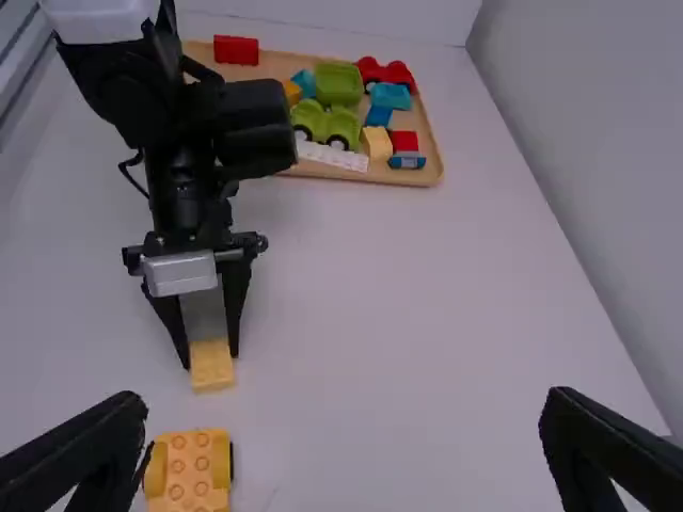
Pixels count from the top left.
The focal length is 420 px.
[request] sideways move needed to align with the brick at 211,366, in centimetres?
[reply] 10.7 cm left
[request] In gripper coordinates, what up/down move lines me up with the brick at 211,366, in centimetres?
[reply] 15.1 cm down
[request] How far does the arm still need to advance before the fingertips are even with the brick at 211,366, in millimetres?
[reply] 195 mm
